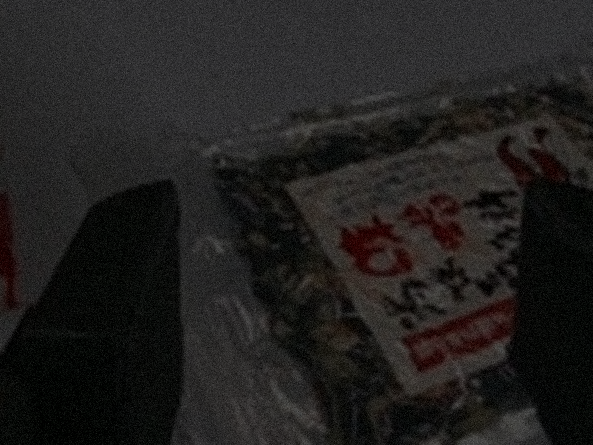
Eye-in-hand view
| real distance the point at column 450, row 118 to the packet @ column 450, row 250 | 7.8 centimeters |
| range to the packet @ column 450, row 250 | 30.6 centimeters |
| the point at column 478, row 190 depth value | 32.9 centimeters |
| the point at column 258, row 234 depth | 31.2 centimeters |
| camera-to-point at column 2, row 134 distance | 36.0 centimeters |
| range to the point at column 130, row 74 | 39.1 centimeters |
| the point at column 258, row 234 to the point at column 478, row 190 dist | 8.5 centimeters |
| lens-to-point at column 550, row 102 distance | 37.4 centimeters |
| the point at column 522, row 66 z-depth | 39.6 centimeters |
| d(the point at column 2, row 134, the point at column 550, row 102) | 23.3 centimeters |
